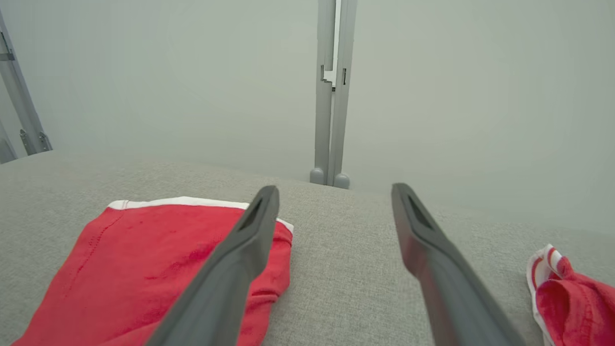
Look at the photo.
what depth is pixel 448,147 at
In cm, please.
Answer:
62.9 cm.
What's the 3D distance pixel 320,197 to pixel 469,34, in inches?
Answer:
17.6 in.
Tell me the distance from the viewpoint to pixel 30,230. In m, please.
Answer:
0.316 m.
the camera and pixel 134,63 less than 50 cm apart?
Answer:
No.
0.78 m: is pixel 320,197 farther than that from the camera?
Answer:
No.
